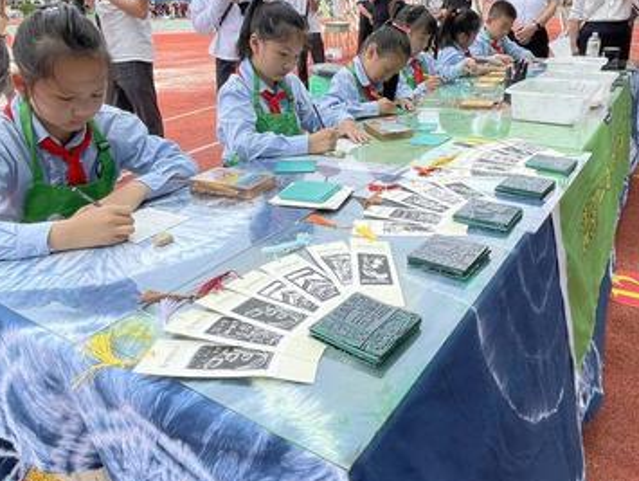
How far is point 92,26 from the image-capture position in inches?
58.9

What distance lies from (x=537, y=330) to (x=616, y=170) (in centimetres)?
189

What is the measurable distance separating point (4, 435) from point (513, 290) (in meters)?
1.17

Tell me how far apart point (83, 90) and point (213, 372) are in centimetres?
95

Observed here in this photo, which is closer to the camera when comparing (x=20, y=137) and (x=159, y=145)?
(x=20, y=137)

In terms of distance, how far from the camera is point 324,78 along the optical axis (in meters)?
3.92

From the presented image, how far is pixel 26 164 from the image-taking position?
1.61 metres

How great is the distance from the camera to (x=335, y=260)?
1.25 meters

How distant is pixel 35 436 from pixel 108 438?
276 millimetres

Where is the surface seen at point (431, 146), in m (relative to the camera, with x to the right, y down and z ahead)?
(0.45, -0.38, 2.13)

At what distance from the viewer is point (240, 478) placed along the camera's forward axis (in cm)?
85

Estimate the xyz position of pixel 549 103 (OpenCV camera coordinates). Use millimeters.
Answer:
(1059, -630, 2373)

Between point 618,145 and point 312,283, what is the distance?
247 cm

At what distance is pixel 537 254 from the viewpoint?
1.37 meters

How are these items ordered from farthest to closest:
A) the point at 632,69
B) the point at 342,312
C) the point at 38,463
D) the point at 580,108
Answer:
the point at 632,69 → the point at 580,108 → the point at 38,463 → the point at 342,312

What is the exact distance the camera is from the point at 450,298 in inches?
42.5

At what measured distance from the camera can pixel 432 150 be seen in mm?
2078

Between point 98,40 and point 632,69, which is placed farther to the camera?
point 632,69

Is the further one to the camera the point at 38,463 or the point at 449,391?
the point at 38,463

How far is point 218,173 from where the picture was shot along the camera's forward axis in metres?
1.82

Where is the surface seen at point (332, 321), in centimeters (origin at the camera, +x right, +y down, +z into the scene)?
(3, 14, 99)

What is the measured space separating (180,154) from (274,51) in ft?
2.08

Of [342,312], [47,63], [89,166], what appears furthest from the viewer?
[89,166]
